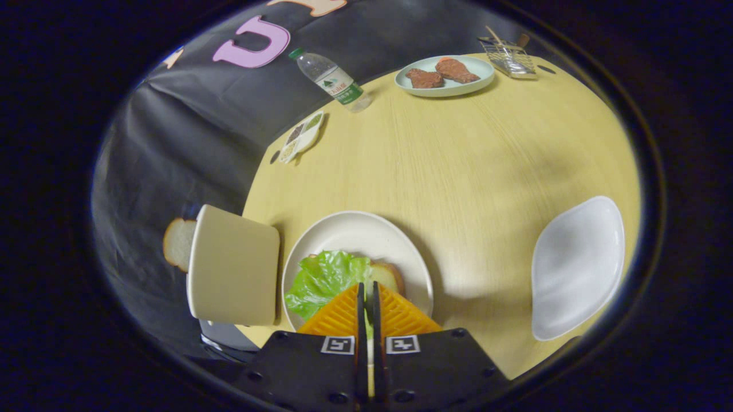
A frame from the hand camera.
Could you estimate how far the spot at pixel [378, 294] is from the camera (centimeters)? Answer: 12.4
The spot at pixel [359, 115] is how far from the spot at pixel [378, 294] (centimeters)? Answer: 38.5
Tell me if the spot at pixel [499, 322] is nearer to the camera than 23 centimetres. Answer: Yes
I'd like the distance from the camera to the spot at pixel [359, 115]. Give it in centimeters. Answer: 35.3
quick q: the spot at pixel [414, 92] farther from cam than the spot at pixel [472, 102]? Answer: Yes
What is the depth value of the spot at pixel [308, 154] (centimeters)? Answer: 39.6
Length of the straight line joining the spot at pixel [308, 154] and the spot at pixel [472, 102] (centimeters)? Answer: 35.8
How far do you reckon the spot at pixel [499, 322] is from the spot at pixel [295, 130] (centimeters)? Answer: 66.4
